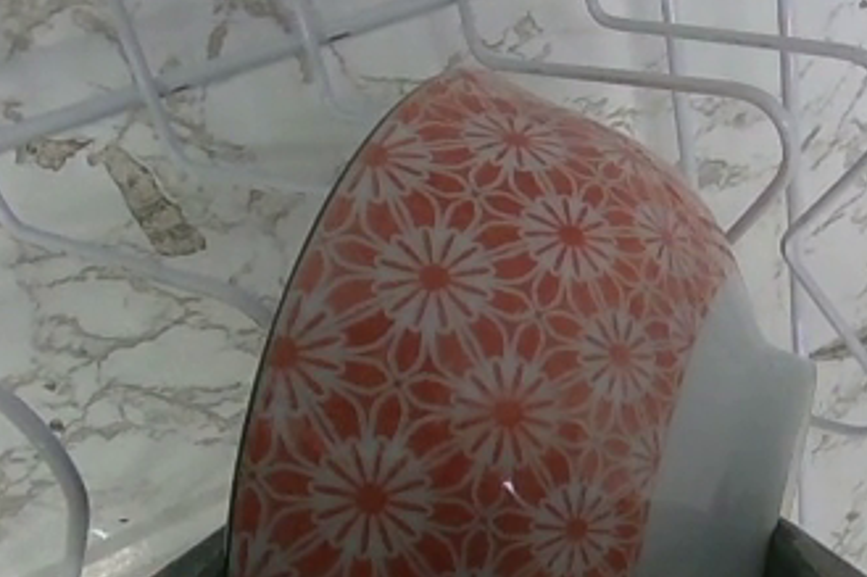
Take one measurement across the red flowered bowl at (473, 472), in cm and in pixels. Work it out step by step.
Actual span ≈ 6.7 cm
Edges: (250, 398), (772, 524)
Span in the image = sqrt((772 - 250)^2 + (524 - 398)^2) = 537 px
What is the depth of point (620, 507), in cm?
11.7
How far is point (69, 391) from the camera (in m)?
0.209
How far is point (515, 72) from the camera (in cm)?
23.2
